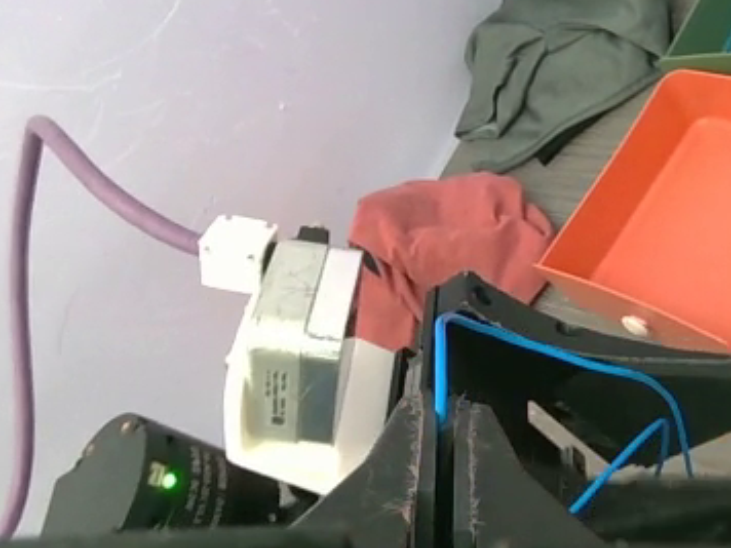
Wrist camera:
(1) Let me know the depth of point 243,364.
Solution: 21.2 centimeters
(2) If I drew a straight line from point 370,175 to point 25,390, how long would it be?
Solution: 40.4 centimeters
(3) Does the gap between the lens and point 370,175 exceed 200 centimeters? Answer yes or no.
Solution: no
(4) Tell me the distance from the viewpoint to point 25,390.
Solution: 73.9 centimeters
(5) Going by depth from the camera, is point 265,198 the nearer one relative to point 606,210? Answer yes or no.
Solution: no
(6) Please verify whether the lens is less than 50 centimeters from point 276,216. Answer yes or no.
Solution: no
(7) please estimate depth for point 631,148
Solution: 62.3 centimeters
